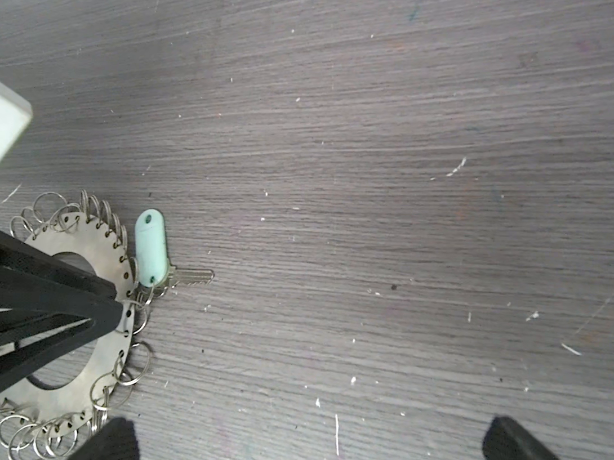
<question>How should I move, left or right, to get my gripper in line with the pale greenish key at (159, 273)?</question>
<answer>left</answer>
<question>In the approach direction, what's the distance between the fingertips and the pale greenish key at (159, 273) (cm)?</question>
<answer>around 14 cm</answer>
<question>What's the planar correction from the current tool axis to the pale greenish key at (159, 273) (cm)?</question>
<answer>left 9 cm, down 5 cm</answer>
